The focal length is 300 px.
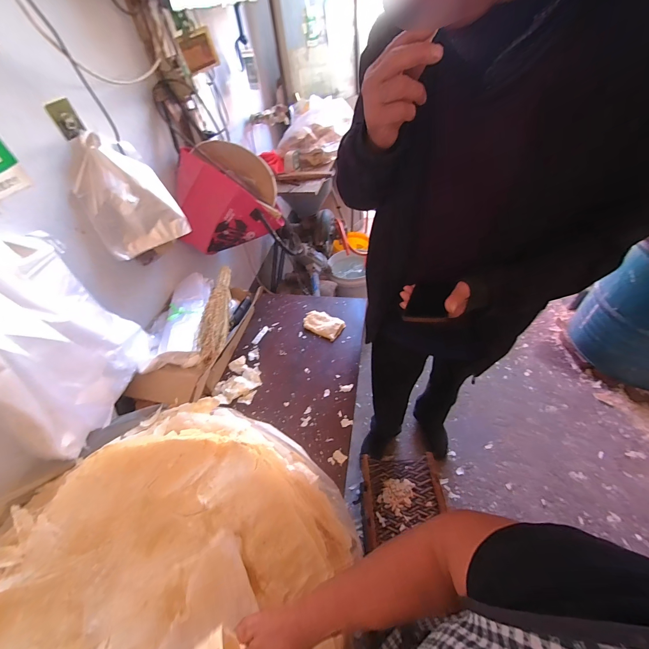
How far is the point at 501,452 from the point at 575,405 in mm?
483

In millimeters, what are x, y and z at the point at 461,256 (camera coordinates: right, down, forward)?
(289, -144, 636)

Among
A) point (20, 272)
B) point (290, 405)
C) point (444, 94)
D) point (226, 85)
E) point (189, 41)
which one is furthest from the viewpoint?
point (226, 85)

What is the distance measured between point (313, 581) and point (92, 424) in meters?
0.51

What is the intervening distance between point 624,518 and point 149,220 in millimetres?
1902

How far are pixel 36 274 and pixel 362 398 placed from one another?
1.37 metres

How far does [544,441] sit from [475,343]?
0.97 m

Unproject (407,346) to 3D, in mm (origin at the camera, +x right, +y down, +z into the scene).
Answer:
(248, 67, 902)

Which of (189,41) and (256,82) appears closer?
(189,41)

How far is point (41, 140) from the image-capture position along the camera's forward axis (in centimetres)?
59.8

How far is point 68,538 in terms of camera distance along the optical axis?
511 millimetres

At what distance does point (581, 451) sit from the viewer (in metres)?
1.31

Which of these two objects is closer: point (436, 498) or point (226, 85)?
point (436, 498)

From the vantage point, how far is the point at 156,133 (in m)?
0.87

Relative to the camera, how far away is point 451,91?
447 millimetres

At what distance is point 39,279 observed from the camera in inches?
21.89

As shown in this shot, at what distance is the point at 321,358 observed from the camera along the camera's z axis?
0.84 m

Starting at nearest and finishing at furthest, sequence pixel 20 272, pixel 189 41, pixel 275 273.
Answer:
pixel 20 272
pixel 189 41
pixel 275 273

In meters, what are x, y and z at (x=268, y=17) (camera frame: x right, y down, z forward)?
(-0.263, -1.433, 1.405)

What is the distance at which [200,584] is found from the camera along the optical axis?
1.451 feet

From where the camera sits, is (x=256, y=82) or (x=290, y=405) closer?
(x=290, y=405)

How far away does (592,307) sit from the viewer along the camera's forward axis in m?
1.54

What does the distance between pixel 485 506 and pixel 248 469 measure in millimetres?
1172
